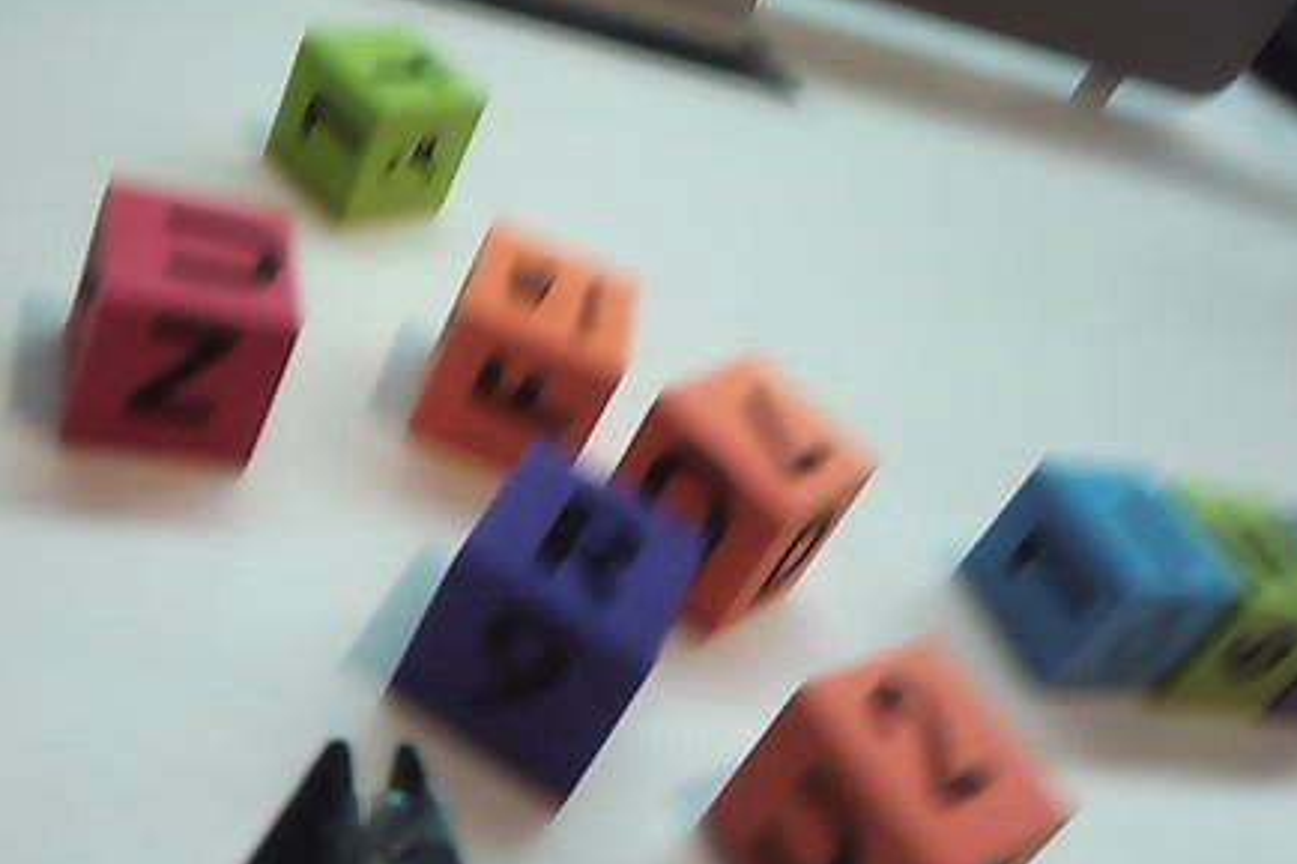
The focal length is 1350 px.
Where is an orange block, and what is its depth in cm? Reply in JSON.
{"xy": [886, 802], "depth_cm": 29.6}
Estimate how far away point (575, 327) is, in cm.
39.7
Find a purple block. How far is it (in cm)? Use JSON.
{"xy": [554, 608], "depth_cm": 30.3}
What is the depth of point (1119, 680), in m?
0.436
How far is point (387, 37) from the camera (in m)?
0.503
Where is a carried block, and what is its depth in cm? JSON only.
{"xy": [183, 324], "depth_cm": 33.9}
